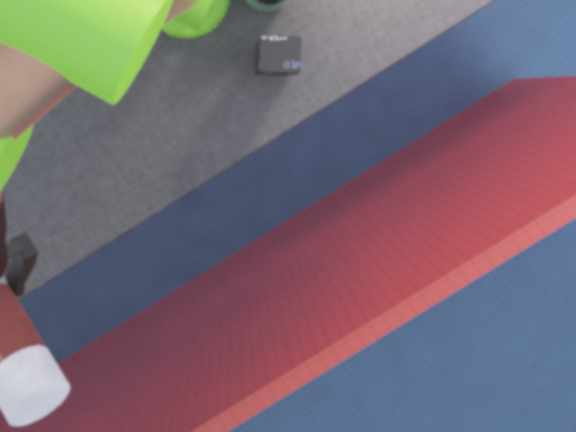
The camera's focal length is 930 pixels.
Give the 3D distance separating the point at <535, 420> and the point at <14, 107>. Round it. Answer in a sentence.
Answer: Measured point to point, the point at <535, 420> and the point at <14, 107> are 1.6 m apart.
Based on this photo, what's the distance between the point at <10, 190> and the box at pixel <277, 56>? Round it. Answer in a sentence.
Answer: Going straight from the point at <10, 190> to the box at pixel <277, 56> covers 0.4 m.
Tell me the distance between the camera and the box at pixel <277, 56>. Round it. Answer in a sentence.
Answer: From where the picture was taken, the box at pixel <277, 56> is about 1.0 m away.
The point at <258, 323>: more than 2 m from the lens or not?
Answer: no
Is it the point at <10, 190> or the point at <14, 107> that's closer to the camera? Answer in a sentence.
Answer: Comparing how far the point at <10, 190> and the point at <14, 107> are from the camera, the nearer is the point at <14, 107>.
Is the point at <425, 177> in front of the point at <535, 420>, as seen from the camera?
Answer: yes
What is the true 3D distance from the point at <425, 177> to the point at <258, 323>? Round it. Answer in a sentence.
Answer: The direct distance between the point at <425, 177> and the point at <258, 323> works out to 0.4 m.
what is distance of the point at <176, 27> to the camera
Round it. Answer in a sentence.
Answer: The camera depth at the point at <176, 27> is 1.1 m.
